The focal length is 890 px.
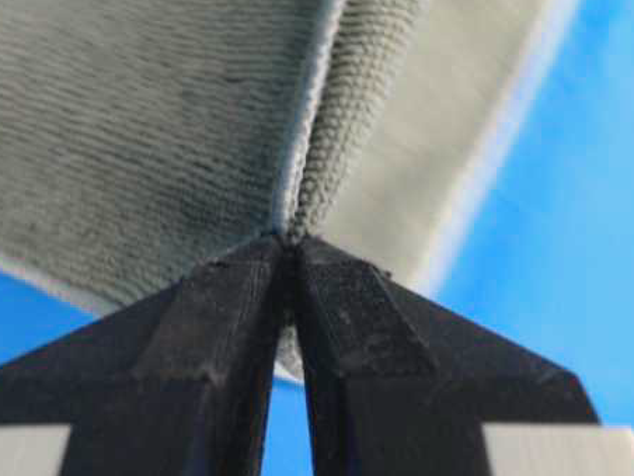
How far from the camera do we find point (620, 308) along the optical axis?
1.143ft

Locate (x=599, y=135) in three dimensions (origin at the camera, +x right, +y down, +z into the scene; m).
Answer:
(0.109, -0.039, 0.347)

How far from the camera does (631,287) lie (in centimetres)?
35.1

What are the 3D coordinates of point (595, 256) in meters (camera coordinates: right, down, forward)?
(0.107, 0.007, 0.347)

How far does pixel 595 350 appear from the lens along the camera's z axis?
343mm

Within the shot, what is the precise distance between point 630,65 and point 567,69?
0.027 m

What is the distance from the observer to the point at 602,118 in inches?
13.67

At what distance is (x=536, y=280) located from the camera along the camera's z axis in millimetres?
338

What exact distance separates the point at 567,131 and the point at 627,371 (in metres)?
0.095

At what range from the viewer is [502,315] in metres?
0.333

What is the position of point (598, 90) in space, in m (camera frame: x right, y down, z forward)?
(0.108, -0.057, 0.347)

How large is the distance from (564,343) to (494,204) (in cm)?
5.9

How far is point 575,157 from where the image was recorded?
34.5cm

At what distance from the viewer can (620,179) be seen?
35.1 centimetres

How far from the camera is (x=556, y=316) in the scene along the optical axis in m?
0.339
